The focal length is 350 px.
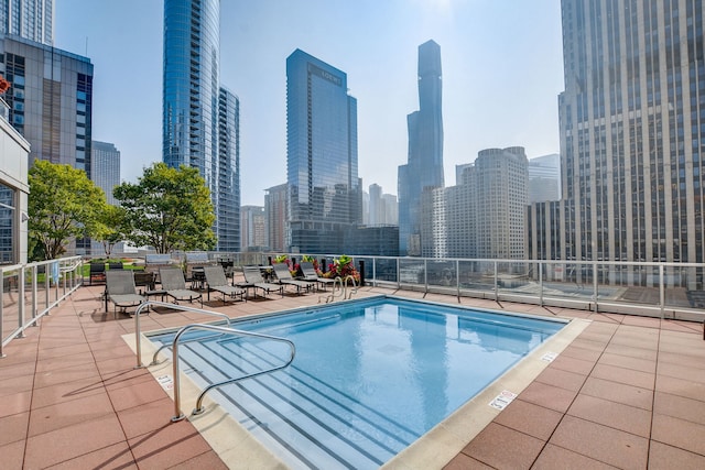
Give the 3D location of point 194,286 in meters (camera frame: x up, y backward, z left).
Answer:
(-1.77, -12.10, 5.41)

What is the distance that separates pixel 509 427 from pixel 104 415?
3483 millimetres

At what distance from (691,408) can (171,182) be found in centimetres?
2131

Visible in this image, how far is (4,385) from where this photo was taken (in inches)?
148

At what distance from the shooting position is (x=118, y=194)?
18828mm

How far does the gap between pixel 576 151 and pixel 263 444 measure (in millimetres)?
92900

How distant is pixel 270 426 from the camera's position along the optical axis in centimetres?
354

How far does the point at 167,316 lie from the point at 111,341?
1.99 metres

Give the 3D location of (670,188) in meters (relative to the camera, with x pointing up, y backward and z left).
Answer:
(9.13, -69.81, -62.74)

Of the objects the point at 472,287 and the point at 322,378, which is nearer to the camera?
the point at 322,378

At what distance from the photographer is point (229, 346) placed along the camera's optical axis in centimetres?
601

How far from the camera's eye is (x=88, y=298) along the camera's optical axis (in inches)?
375

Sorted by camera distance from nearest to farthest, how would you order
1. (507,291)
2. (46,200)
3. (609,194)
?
(507,291), (46,200), (609,194)

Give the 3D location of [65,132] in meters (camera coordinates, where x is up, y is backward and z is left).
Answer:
(15.77, -54.44, 44.18)

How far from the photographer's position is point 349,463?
3.05 metres

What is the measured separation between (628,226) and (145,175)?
8706 centimetres

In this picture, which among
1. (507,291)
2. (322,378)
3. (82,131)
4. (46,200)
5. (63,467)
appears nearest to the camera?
(63,467)

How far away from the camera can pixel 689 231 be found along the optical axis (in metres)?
67.8

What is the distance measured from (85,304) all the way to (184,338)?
4287mm

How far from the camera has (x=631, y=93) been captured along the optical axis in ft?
242

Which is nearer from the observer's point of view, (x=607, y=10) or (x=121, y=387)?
(x=121, y=387)

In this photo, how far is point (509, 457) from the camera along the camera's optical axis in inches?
100
